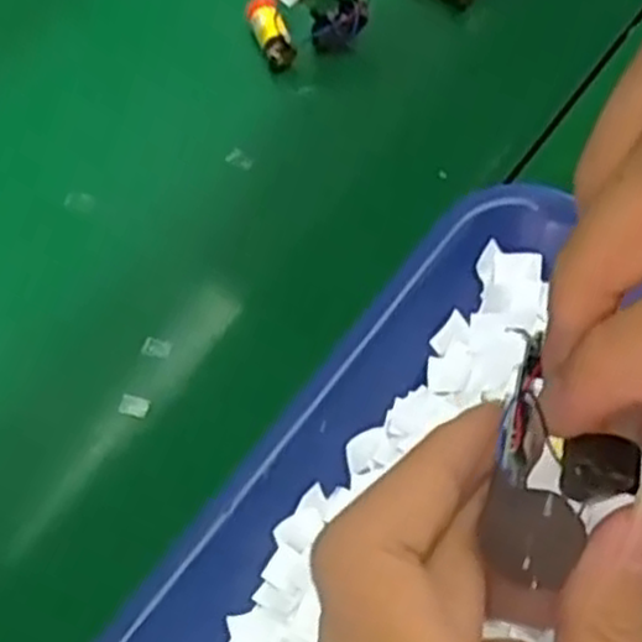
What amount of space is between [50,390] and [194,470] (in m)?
0.102

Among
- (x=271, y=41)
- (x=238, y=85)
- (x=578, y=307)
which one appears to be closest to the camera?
(x=578, y=307)

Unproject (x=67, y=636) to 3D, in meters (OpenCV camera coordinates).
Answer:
(-0.158, 0.198, 0.558)

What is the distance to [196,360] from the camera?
59.3 centimetres

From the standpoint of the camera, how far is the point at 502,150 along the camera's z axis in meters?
0.503

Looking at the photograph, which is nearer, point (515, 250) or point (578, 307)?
point (578, 307)

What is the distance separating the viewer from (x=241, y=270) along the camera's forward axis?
58.0 cm

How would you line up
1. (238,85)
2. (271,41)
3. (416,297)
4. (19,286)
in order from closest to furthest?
(416,297) < (271,41) < (238,85) < (19,286)

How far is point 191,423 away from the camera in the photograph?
0.597 meters

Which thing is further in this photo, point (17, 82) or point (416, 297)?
point (17, 82)

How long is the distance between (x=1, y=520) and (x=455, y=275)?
0.358 metres

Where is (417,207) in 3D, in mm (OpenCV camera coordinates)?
(58, -65, 536)

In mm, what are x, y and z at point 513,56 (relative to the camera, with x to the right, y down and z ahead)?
(106, -141, 500)

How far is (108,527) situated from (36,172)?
8.65 inches

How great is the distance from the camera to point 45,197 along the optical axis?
0.579 m

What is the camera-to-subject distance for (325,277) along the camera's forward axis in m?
0.571

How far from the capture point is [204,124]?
21.51 inches

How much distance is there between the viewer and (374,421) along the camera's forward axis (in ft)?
1.162

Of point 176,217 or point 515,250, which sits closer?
point 515,250

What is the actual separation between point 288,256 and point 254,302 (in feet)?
0.125

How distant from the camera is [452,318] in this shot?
1.236 feet

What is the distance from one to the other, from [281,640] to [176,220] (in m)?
0.319

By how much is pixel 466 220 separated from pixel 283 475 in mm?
130
